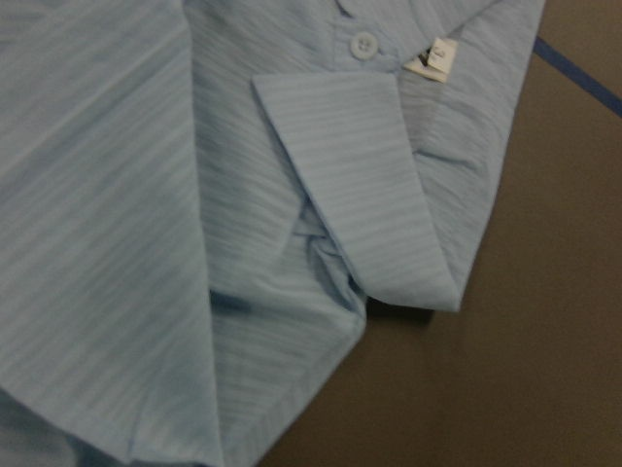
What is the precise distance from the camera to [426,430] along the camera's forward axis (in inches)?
7.04

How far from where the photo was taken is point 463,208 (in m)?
0.197

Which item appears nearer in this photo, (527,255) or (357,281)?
(357,281)

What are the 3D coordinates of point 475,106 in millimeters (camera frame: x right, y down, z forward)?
(76, -59, 210)

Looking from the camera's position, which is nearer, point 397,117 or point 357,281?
point 357,281

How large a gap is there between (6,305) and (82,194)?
4.2cm

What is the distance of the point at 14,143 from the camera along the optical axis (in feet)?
0.497

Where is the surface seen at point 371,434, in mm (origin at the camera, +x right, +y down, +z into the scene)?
(23, 77, 171)

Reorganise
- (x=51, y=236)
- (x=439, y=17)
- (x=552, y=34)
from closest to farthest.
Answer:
(x=51, y=236), (x=439, y=17), (x=552, y=34)

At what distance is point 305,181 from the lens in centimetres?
17.4

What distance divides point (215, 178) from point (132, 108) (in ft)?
0.127

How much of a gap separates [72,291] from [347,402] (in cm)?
10.5

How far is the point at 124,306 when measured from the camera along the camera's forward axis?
5.90 inches

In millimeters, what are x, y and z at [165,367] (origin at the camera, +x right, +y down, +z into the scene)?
(-48, 45, 148)

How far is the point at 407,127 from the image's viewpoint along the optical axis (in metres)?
0.197

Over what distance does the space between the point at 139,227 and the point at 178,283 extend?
0.024 meters

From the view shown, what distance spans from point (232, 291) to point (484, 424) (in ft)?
0.394

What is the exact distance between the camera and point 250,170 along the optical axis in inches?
6.68

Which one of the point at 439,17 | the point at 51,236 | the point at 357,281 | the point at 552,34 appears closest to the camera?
the point at 51,236

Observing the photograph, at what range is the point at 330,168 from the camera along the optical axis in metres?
0.179

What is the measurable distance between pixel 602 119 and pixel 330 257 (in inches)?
6.98

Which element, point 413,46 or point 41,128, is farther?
point 413,46

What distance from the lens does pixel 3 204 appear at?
0.483ft
